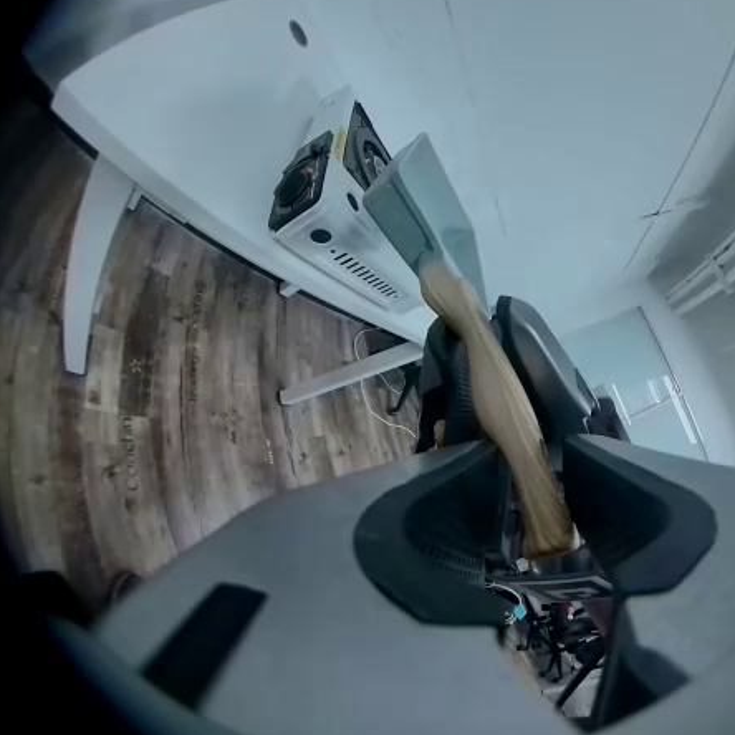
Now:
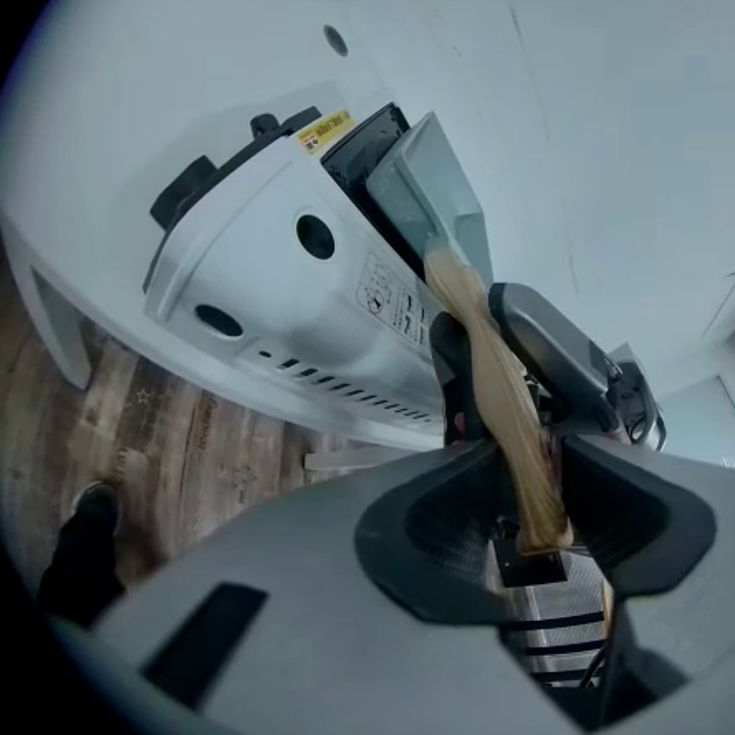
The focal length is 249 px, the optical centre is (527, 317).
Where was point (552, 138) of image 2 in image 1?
[476, 102]
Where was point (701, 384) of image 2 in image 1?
[624, 314]
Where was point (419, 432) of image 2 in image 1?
[389, 312]
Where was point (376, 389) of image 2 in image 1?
[374, 271]
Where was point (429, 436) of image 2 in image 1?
[394, 315]
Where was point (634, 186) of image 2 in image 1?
[549, 140]
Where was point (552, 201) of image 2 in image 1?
[476, 153]
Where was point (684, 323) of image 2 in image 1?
[604, 259]
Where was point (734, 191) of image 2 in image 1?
[642, 146]
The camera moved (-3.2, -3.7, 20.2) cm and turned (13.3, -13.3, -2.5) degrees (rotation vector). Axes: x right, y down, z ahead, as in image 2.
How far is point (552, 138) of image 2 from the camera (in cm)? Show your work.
Same point in image 1: (476, 102)
Lens distortion: too large to triangulate
Depth ~ 54.7 cm
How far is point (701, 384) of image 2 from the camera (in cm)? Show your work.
Same point in image 1: (624, 314)
Lens distortion: too large to triangulate
Depth ~ 214.5 cm
